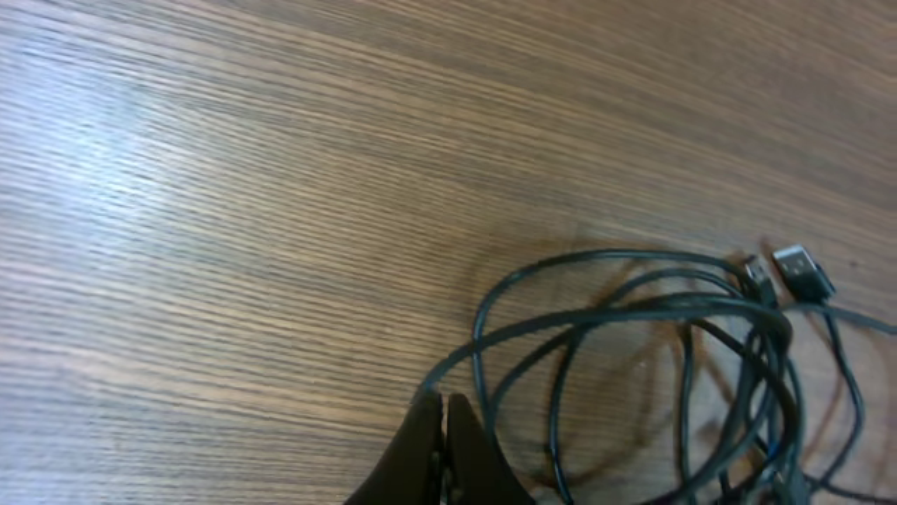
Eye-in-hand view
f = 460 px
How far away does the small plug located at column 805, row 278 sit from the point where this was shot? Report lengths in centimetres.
21.3 cm.
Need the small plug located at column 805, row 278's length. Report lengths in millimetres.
32 mm.
